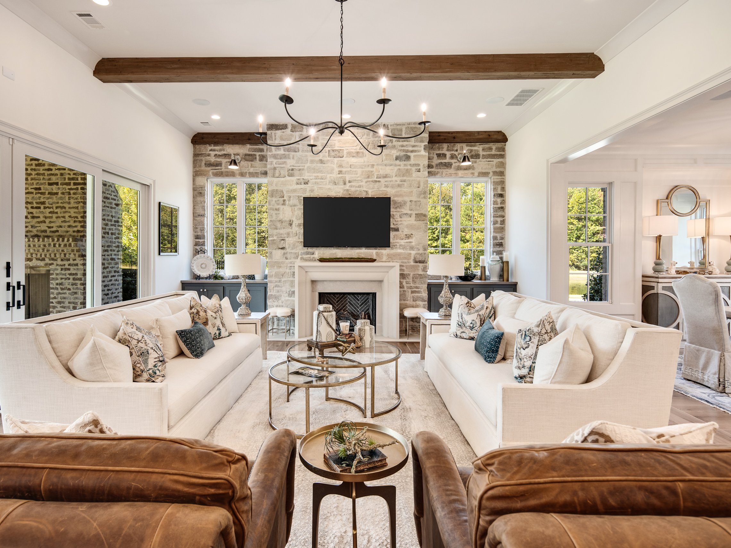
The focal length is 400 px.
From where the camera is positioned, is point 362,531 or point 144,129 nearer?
point 362,531

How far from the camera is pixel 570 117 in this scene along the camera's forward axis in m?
4.41

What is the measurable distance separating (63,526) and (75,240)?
12.9 feet

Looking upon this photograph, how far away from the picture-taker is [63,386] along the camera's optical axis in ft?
6.28

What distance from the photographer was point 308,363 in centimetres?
273

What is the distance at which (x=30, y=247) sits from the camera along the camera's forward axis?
10.5ft

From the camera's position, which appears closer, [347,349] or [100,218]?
[347,349]

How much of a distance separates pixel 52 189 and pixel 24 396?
229 centimetres

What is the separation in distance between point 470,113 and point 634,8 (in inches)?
91.1

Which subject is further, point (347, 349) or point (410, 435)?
point (347, 349)

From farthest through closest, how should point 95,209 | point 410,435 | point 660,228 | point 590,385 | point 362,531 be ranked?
point 660,228, point 95,209, point 410,435, point 590,385, point 362,531

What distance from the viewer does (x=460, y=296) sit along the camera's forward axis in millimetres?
3764

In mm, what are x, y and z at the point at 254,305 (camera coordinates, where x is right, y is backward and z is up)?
(-1711, -6011, -477)

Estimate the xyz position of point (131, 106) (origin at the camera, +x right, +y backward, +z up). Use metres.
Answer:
(-2.71, -4.46, 1.94)

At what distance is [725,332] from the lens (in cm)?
349

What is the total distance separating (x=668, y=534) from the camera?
2.09 feet

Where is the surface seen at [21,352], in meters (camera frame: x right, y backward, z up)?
(-1.71, -1.90, -0.39)

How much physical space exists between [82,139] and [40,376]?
8.88ft

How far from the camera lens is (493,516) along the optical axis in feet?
2.36

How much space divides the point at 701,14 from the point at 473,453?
3.29m

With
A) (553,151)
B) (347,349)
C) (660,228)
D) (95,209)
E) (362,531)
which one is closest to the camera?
(362,531)

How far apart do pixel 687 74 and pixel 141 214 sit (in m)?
5.57

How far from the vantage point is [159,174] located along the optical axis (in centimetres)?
515
